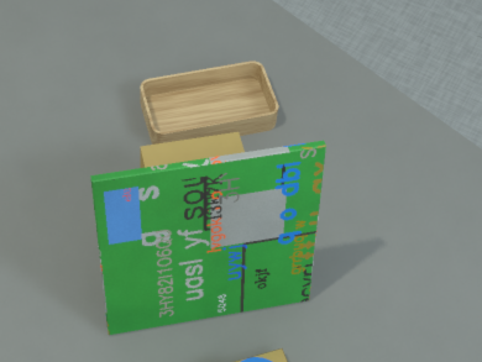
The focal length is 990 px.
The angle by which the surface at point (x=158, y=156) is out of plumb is 90°.
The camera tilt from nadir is 35°.
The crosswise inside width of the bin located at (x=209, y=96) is 1.5 inches.
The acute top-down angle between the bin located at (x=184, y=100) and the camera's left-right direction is 16°.
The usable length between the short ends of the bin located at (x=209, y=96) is 2.8 inches.
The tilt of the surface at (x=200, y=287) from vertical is 13°.
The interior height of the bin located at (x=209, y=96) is 0.5 inches.
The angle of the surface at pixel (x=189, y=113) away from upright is 90°.
